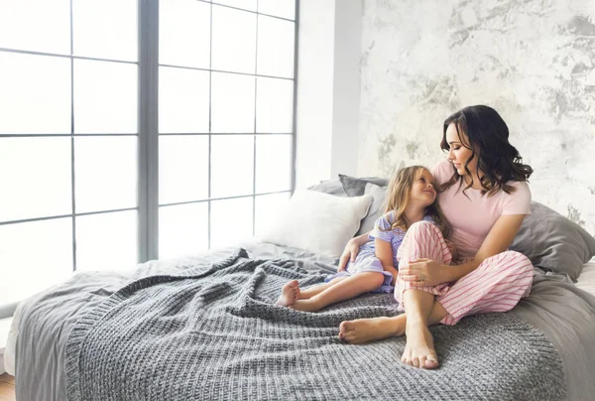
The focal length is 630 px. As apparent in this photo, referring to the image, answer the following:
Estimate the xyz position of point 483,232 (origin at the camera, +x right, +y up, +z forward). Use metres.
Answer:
(0.65, -0.11, 2.19)

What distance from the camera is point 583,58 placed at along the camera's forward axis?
3.10 metres

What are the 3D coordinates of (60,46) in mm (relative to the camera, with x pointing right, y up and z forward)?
(-1095, 714, 2904)

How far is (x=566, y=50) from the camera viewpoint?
10.4 ft

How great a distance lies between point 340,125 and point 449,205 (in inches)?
72.1

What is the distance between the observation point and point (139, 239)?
3.31 metres

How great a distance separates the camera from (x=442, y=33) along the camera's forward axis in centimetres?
366

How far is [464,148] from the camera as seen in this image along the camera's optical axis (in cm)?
214

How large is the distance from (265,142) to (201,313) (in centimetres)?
232

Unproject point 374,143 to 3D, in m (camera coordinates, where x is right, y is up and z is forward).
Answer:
(0.49, 0.37, 4.02)

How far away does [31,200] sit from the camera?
2.88 metres

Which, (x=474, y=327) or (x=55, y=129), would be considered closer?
(x=474, y=327)

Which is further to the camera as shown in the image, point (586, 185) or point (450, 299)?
point (586, 185)

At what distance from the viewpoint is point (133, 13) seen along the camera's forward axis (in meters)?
3.19

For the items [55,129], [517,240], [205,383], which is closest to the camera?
[205,383]

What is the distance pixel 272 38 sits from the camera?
4039 millimetres

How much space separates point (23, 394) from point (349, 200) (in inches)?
61.1

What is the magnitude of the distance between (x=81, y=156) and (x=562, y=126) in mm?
2412

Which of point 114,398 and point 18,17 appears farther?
point 18,17

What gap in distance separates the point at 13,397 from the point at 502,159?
6.77 feet

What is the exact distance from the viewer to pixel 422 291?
189 cm

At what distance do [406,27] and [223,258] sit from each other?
6.65 feet

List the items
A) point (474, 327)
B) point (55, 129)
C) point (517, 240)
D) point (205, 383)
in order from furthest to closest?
point (55, 129) → point (517, 240) → point (474, 327) → point (205, 383)
